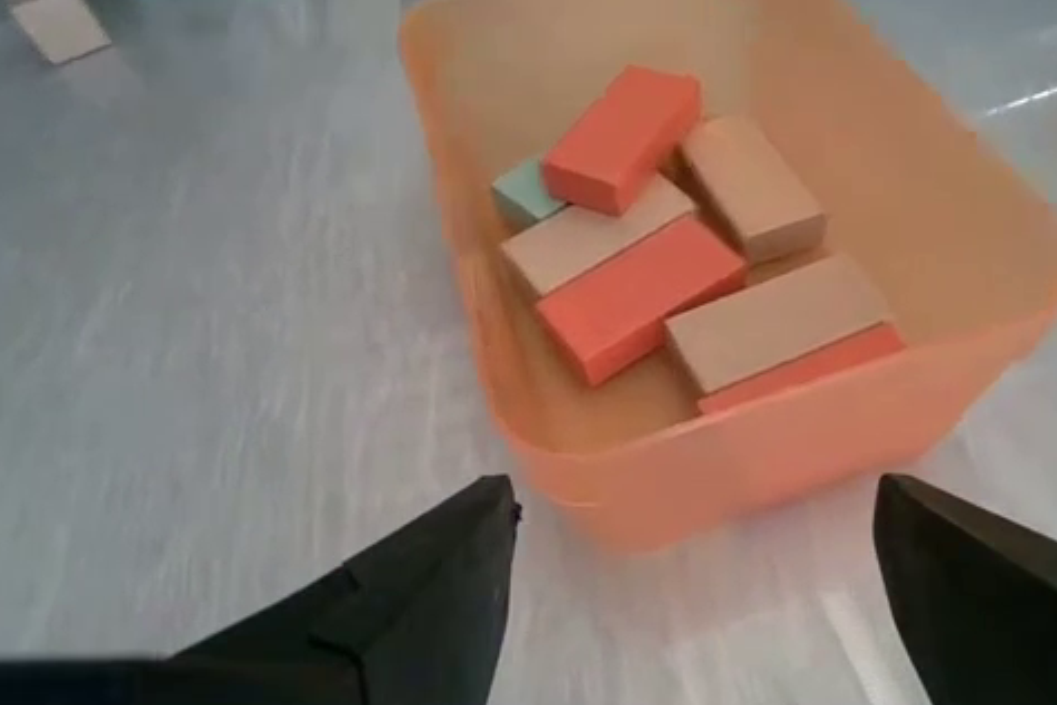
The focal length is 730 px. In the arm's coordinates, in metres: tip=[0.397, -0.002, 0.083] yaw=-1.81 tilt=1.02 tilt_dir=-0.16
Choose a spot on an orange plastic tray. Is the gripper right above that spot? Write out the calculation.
Orange plastic tray: pixel (652, 471)
Going straight down, the gripper lands at: (704, 674)
Error right in the image ≈ -0.007 m
Error up in the image ≈ 0.024 m
Image right, in the arm's axes = (cos(yaw), sin(yaw)) = (cos(-1.81), sin(-1.81)) = (-0.237, -0.972)
Image up, in the arm's axes = (-sin(yaw), cos(yaw)) = (0.972, -0.237)
Move = error right · image right + error up · image up = -0.007 · (-0.237, -0.972) + 0.024 · (0.972, -0.237) = (0.025, 0.001) m
Target = tip + move = (0.397, -0.002) + (0.025, 0.001) = (0.422, -0.001) m
Distance to move = √(0.025² + 0.001²) = 0.025 m
Lined up (within 0.02 m)? 0.025 ≥ 0.02, so no
